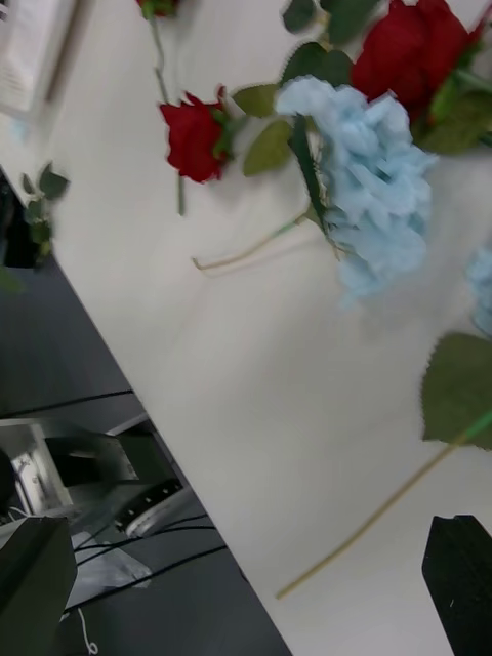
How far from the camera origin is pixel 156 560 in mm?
1788

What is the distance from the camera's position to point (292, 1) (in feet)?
1.23

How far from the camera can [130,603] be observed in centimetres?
193.4

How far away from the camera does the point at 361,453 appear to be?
354 millimetres

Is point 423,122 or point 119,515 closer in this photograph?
point 423,122

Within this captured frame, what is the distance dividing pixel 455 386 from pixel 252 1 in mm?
426

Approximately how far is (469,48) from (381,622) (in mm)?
449

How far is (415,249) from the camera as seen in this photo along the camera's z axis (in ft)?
0.95

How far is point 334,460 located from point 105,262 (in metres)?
0.44

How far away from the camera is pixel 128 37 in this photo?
1.823ft

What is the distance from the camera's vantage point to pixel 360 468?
0.35 meters

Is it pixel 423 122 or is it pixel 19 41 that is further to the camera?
pixel 19 41

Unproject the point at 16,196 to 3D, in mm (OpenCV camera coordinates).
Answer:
(-1277, -760, 2277)

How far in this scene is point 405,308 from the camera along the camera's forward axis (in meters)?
0.32

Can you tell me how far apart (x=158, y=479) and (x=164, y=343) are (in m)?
0.32

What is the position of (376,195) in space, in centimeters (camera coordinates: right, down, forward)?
(8.7, -8.6, 25.7)

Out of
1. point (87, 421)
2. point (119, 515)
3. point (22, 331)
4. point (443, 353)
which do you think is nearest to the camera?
point (443, 353)

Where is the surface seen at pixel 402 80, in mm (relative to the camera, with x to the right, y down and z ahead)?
(107, -165, 264)

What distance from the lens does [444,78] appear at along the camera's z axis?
255 mm

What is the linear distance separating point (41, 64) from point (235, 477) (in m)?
0.70

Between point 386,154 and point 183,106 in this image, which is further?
point 183,106

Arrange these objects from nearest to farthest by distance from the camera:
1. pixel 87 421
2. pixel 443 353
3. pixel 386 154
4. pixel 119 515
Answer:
pixel 386 154, pixel 443 353, pixel 119 515, pixel 87 421

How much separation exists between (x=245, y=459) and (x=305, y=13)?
0.44 m
